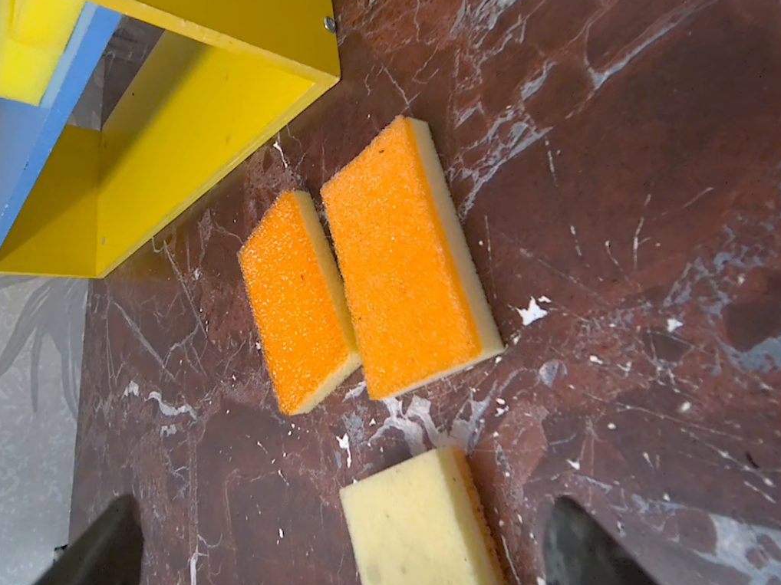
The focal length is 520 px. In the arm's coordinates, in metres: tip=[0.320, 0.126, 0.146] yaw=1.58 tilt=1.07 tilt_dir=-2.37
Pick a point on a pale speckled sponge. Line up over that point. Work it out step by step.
Pale speckled sponge: at (433, 563)
Going straight down, the gripper lands at: (644, 436)
Error right in the picture ≈ -0.080 m
Error up in the picture ≈ -0.053 m
Picture right, in the arm's axes = (cos(yaw), sin(yaw)) = (cos(1.58), sin(1.58)) = (-0.009, 1.000)
Picture up, in the arm's axes = (-sin(yaw), cos(yaw)) = (-1.000, -0.009)
Move = error right · picture right + error up · picture up = -0.080 · (-0.009, 1.000) + (-0.053) · (-1.000, -0.009) = (0.054, -0.080) m
Goal = tip + move = (0.320, 0.126) + (0.054, -0.080) = (0.374, 0.046) m
Length of the move = √(0.054² + (-0.080)²) = 0.097 m
Lined up before the move (within 0.02 m)? 0.097 ≥ 0.02, so no
